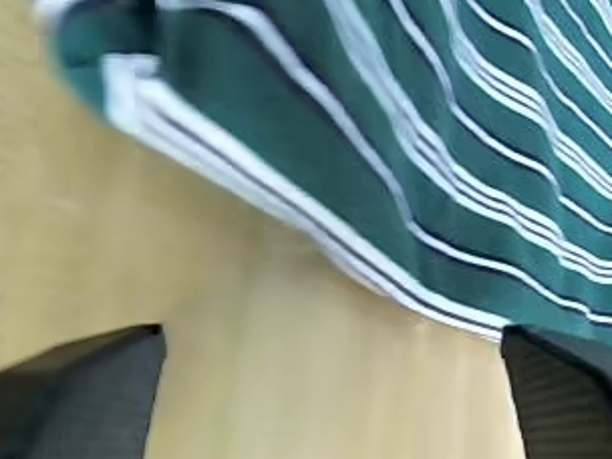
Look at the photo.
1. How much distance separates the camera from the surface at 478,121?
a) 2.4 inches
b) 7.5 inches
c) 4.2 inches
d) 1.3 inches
b
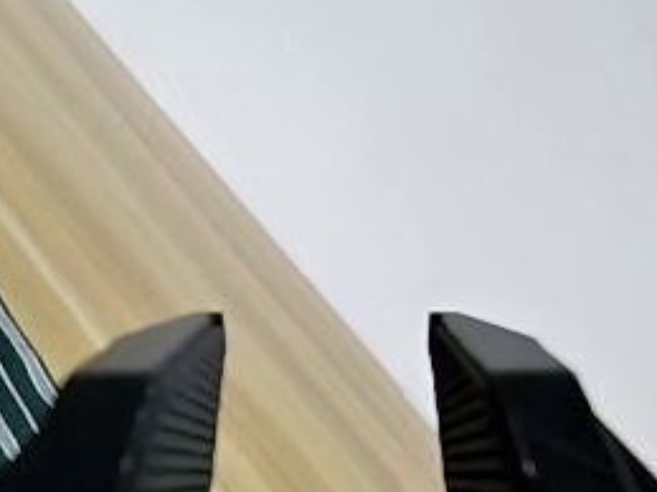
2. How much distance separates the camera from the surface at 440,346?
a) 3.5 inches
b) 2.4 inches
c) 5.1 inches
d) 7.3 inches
a
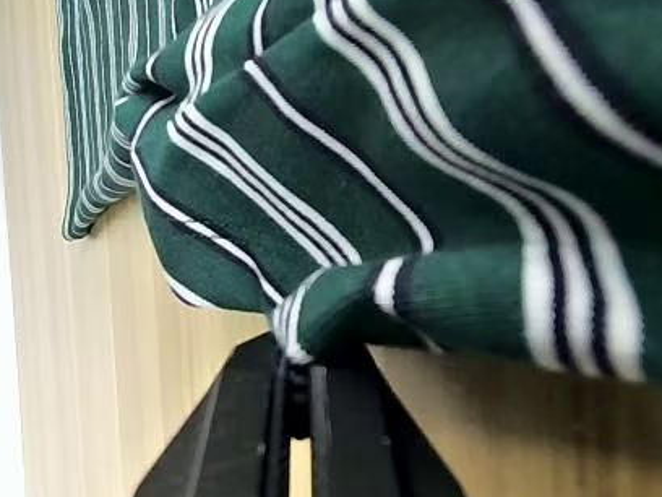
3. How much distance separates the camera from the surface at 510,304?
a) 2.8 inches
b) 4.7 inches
a
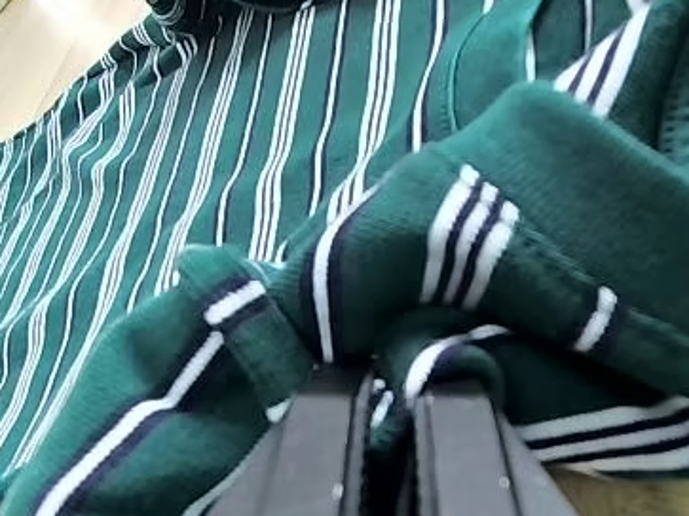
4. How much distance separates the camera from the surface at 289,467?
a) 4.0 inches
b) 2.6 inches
b
